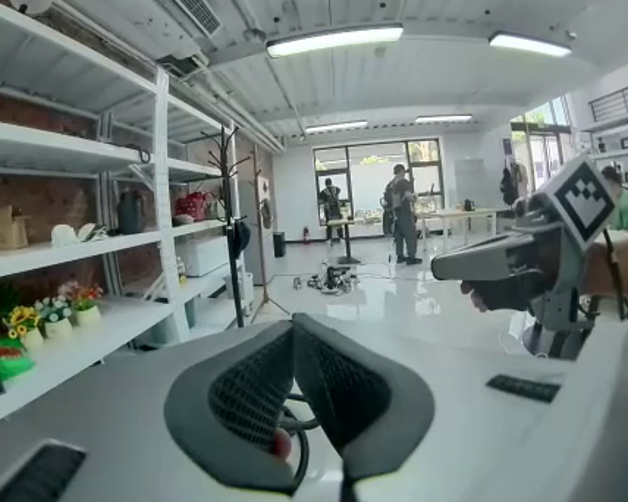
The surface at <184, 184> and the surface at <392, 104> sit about 3.64 m from each other.
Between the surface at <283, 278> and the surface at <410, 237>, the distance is 2.08 m.
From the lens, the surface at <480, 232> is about 5.11 m away.
